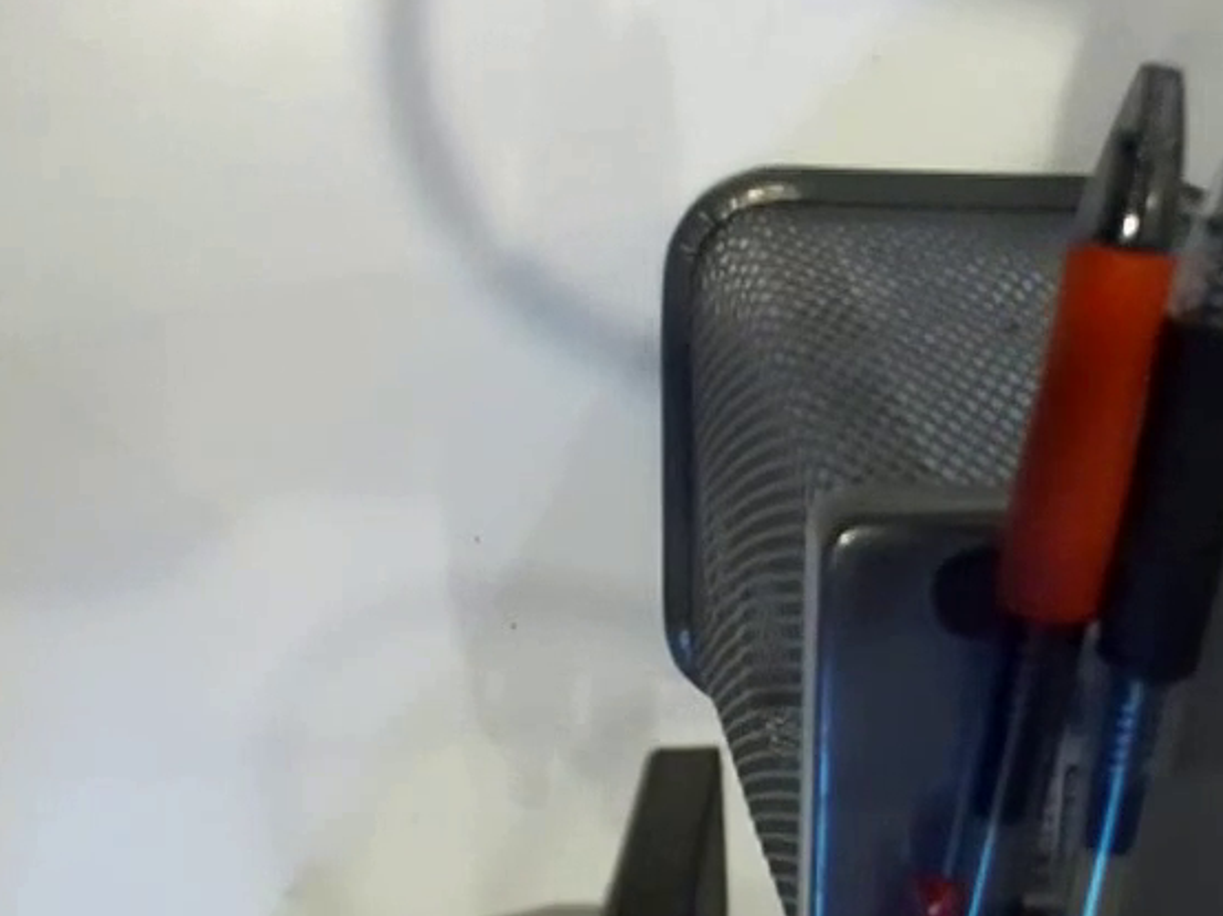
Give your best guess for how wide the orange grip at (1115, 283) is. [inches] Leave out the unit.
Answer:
0.4
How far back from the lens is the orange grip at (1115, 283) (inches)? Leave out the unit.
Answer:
5.9
